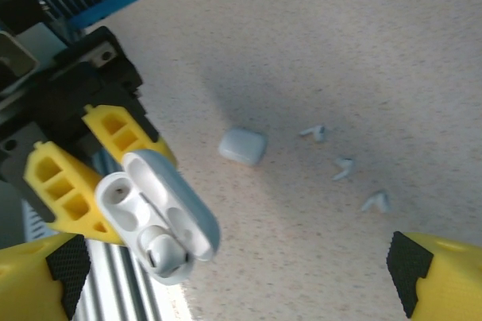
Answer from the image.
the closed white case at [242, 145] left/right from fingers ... 0.010 m to the right
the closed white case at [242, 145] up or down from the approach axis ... down
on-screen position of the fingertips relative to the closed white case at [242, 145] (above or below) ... below
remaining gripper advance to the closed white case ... 0.288 m
